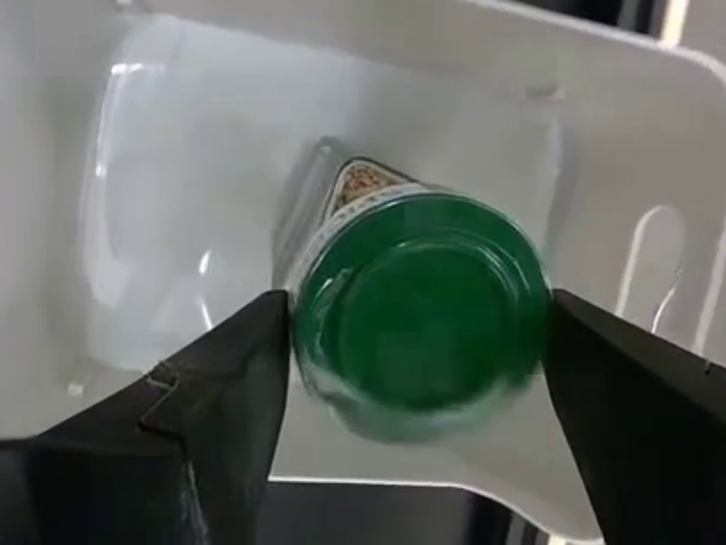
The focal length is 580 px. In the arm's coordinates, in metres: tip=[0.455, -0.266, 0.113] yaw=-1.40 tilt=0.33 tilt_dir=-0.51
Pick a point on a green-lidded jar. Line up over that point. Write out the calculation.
Green-lidded jar: pixel (418, 286)
Spot straight below the gripper: (429, 317)
Error right in the image ~ -0.005 m
Error up in the image ~ 0.008 m
Image right, in the arm's axes = (cos(yaw), sin(yaw)) = (cos(-1.40), sin(-1.40)) = (0.170, -0.985)
Image up, in the arm's axes = (-sin(yaw), cos(yaw)) = (0.985, 0.170)
Move = error right * image right + error up * image up = -0.005 * (0.170, -0.985) + 0.008 * (0.985, 0.170) = (0.007, 0.006) m
Target = tip + move = (0.455, -0.266) + (0.007, 0.006) = (0.462, -0.260) m
Distance to move = sqrt(0.007**2 + 0.006**2) = 0.009 m
Lined up to begin with (within 0.02 m)? 0.009 < 0.02, so yes
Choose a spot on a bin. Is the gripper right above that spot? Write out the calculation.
Bin: pixel (165, 45)
Spot straight below the gripper: (429, 317)
Error right in the image ~ -0.058 m
Error up in the image ~ 0.067 m
Image right, in the arm's axes = (cos(yaw), sin(yaw)) = (cos(-1.40), sin(-1.40)) = (0.170, -0.985)
Image up, in the arm's axes = (-sin(yaw), cos(yaw)) = (0.985, 0.170)
Move = error right * image right + error up * image up = -0.058 * (0.170, -0.985) + 0.067 * (0.985, 0.170) = (0.056, 0.069) m
Target = tip + move = (0.455, -0.266) + (0.056, 0.069) = (0.511, -0.197) m
Distance to move = sqrt(0.056**2 + 0.069**2) = 0.089 m
Lined up (within 0.02 m)? 0.089 >= 0.02, so no
